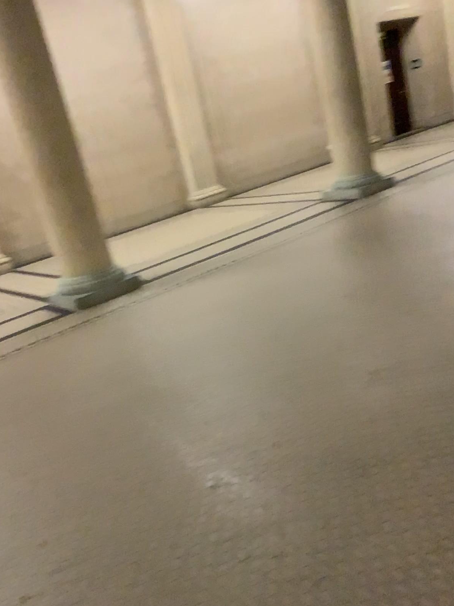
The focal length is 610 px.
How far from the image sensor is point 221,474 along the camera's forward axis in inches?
101

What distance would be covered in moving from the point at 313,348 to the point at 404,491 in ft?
4.89

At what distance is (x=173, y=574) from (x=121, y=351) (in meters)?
2.47

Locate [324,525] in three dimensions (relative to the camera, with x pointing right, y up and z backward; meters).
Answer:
(0.34, -0.77, -2.12)

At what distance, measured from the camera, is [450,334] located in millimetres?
3363

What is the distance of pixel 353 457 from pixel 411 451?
0.22 m

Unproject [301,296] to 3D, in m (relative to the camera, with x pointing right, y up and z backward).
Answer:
(0.56, 0.05, -4.55)

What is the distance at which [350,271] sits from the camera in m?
4.86

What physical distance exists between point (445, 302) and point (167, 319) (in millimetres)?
2104

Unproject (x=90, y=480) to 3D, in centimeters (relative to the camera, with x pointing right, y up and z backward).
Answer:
(-62, -80, -276)

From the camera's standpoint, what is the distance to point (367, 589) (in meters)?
1.82

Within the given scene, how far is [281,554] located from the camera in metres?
2.04

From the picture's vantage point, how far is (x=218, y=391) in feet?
11.1

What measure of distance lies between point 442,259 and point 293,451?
2567 millimetres

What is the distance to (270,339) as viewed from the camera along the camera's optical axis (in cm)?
392

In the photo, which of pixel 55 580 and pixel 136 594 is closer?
pixel 136 594

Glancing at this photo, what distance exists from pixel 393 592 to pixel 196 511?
831mm

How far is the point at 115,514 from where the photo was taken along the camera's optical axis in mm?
2460

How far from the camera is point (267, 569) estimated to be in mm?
1994
